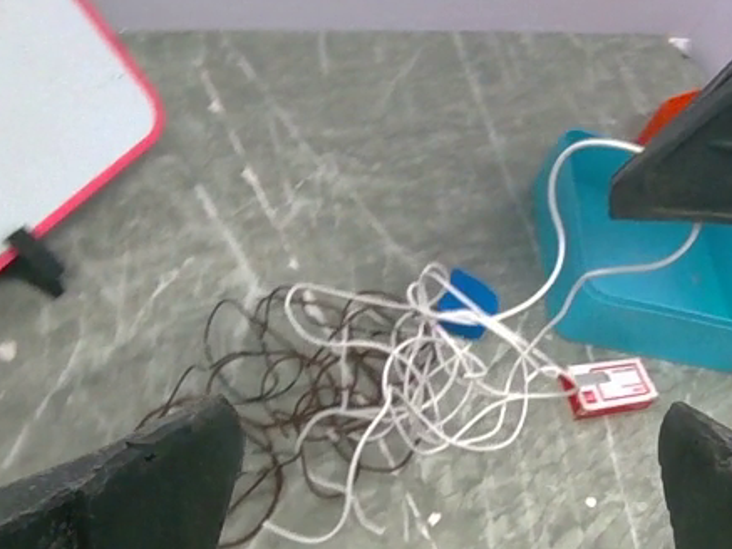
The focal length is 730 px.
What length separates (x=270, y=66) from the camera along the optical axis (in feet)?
2.102

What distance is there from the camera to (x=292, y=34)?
2.223 feet

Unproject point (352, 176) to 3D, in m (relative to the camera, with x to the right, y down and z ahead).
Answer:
(-0.008, -0.076, 0.587)

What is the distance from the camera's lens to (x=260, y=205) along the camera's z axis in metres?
0.544

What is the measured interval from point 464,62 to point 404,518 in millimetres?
473

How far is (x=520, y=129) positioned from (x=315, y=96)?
19.5 centimetres

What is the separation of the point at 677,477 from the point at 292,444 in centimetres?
33.1

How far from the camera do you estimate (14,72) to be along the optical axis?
442mm

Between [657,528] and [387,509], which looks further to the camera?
[657,528]

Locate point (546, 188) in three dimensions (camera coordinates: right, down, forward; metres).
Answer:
(0.153, -0.073, 0.601)

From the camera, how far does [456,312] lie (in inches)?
19.79

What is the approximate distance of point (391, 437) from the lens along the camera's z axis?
45.2cm

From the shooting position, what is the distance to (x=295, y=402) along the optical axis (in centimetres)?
45.2

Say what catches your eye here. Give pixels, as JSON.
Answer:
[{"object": "white strand", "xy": [560, 251]}]

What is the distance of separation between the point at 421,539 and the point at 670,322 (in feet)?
0.822

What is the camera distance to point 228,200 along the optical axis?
53.8cm

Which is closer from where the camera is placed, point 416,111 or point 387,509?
point 387,509

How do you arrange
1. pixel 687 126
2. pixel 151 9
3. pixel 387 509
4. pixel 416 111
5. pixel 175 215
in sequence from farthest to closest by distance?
pixel 416 111 > pixel 151 9 > pixel 175 215 > pixel 387 509 > pixel 687 126
